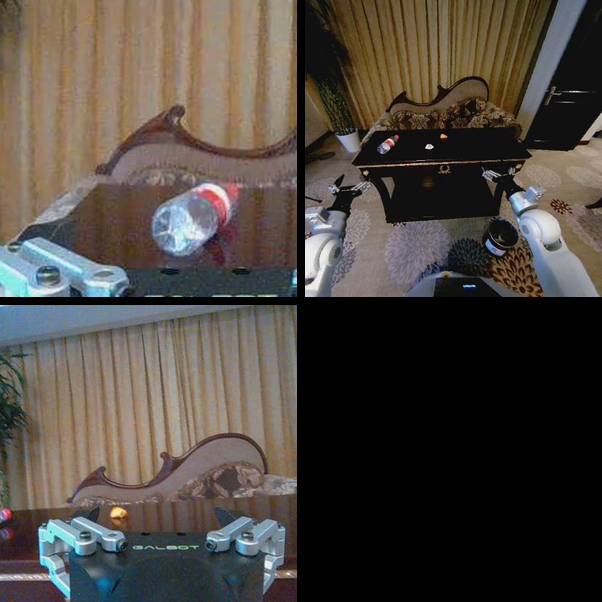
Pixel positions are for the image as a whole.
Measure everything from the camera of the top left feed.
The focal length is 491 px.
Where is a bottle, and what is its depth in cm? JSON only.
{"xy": [191, 216], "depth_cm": 56.0}
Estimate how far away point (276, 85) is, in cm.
255.7
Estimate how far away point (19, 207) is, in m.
2.69
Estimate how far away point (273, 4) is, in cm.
253.4
